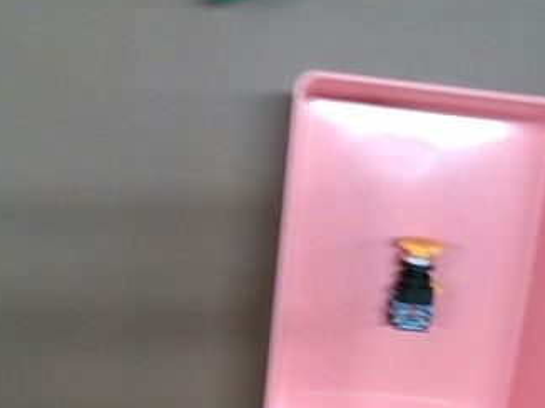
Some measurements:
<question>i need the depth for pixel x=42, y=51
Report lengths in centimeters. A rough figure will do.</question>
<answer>Depth: 57 centimeters.</answer>
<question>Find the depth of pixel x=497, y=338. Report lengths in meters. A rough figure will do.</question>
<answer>0.59 meters or so.</answer>
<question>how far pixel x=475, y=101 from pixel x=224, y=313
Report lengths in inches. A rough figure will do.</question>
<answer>approx 11 inches</answer>
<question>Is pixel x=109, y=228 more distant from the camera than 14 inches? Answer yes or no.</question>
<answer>Yes</answer>
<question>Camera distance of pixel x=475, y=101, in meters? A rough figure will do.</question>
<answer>Pixel x=475, y=101 sits about 0.50 meters away.</answer>
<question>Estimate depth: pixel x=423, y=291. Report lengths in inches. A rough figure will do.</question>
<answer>It's 22 inches away.</answer>
